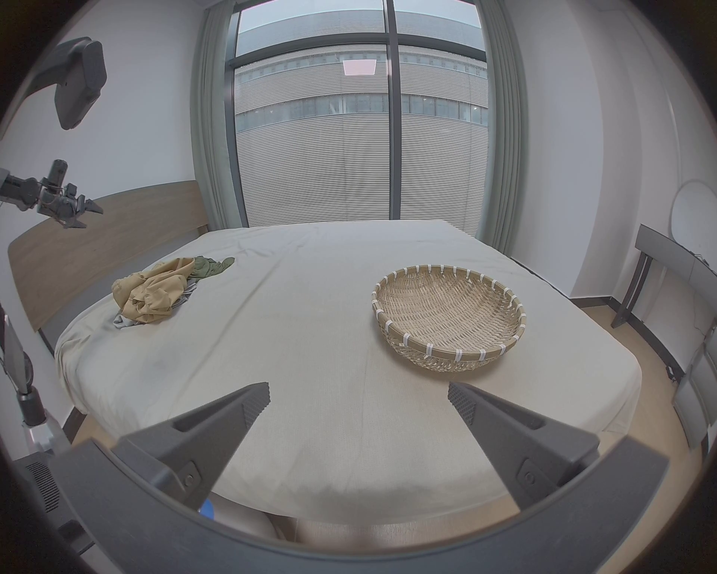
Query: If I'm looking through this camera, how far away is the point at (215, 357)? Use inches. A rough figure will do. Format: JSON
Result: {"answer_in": 12}
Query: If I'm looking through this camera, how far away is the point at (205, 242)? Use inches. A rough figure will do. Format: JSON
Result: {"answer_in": 44}
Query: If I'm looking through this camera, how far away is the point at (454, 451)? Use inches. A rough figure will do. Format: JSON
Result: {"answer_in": 7}
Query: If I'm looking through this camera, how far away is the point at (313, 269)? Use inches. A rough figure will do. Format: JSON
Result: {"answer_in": 25}
